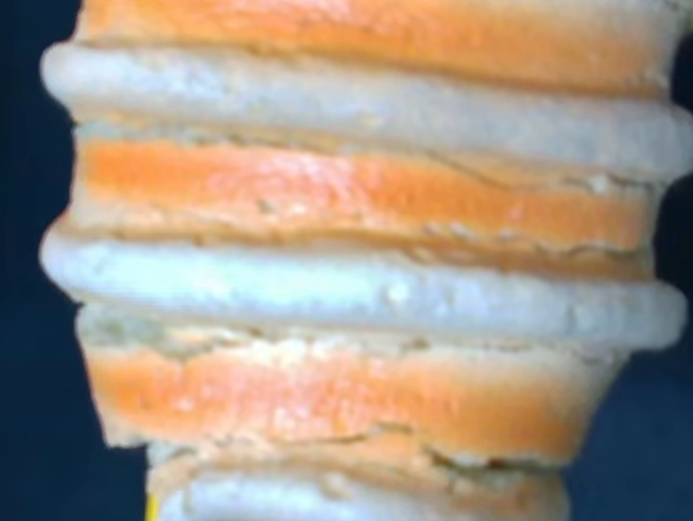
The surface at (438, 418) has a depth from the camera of 8.1 cm.
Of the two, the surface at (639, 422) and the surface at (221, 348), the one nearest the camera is the surface at (221, 348).
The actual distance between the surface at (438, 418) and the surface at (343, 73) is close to 2.9 cm.
